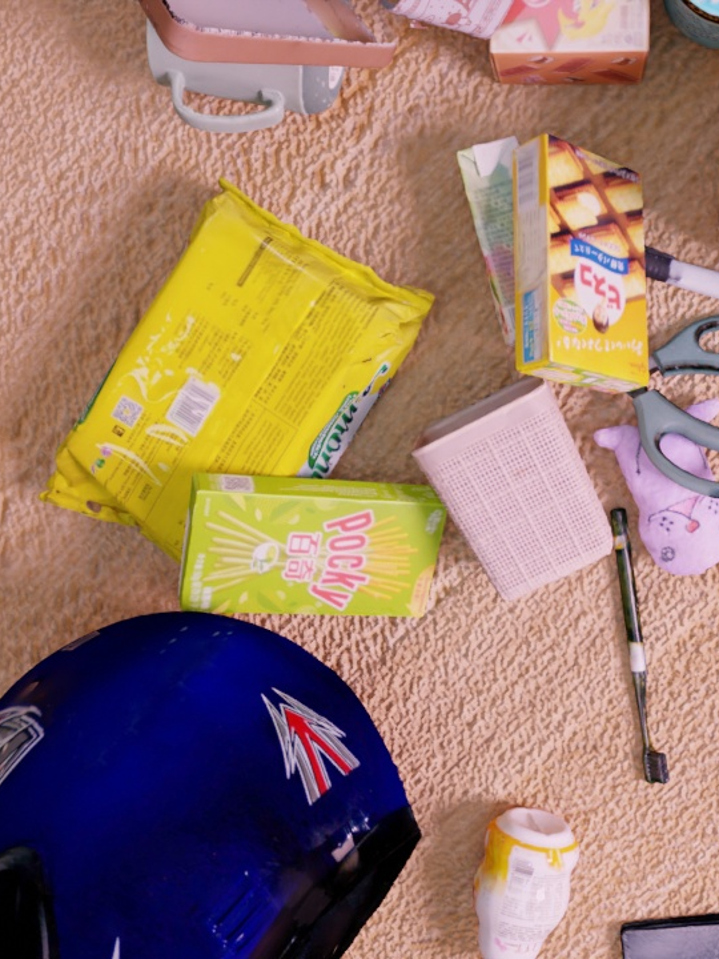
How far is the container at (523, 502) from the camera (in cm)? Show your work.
Endpoints: (472, 405), (558, 580)
Actual size ≈ 12.1 cm
Size in pixels = sqrt((558 - 472)^2 + (580 - 405)^2) = 195 px
Focal length ≈ 1220 px
Distance = focal length * actual size / size in pixels = 1220 * 12.1 / 195 = 75.7 cm
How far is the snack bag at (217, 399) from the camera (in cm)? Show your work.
Endpoints: (82, 417), (425, 611)
Actual size ≈ 24.9 cm
Size in pixels = sqrt((425 - 82)^2 + (611 - 417)^2) = 394 px
Distance = focal length * actual size / size in pixels = 1220 * 24.9 / 394 = 77.1 cm
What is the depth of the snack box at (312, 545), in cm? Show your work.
Endpoints: (183, 542), (438, 554)
Actual size ≈ 15.8 cm
Size in pixels = sqrt((438 - 183)^2 + (554 - 542)^2) = 255 px
Distance = focal length * actual size / size in pixels = 1220 * 15.8 / 255 = 75.6 cm
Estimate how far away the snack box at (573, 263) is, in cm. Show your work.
Endpoints: (579, 147), (579, 386)
Actual size ≈ 14.3 cm
Size in pixels = 386 - 147 = 239 px
Distance = focal length * actual size / size in pixels = 1220 * 14.3 / 239 = 73.0 cm
